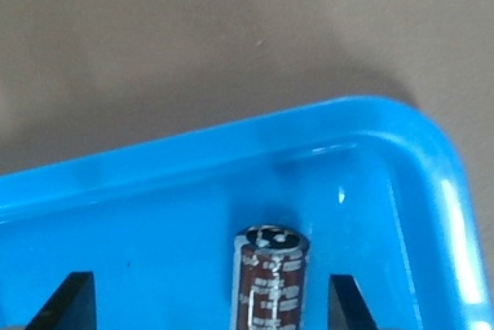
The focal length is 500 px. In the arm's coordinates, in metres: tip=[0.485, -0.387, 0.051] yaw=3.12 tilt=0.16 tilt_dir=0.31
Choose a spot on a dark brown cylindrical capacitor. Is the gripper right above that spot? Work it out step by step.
Dark brown cylindrical capacitor: pixel (270, 251)
Spot straight below the gripper: (229, 266)
Gap right in the picture: about 0.017 m
Gap up in the picture: about 0.008 m
Picture right, in the arm's axes = (cos(yaw), sin(yaw)) = (cos(3.12), sin(3.12)) = (-1.000, 0.022)
Picture up, in the arm's axes = (-sin(yaw), cos(yaw)) = (-0.022, -1.000)
Move = gap right * picture right + gap up * picture up = 0.017 * (-1.000, 0.022) + 0.008 * (-0.022, -1.000) = (-0.017, -0.008) m
Goal = tip + move = (0.485, -0.387) + (-0.017, -0.008) = (0.468, -0.395) m
Distance to move = sqrt((-0.017)^2 + (-0.008)^2) = 0.019 m
Lined up (within 0.02 m)? 0.019 < 0.02, so yes
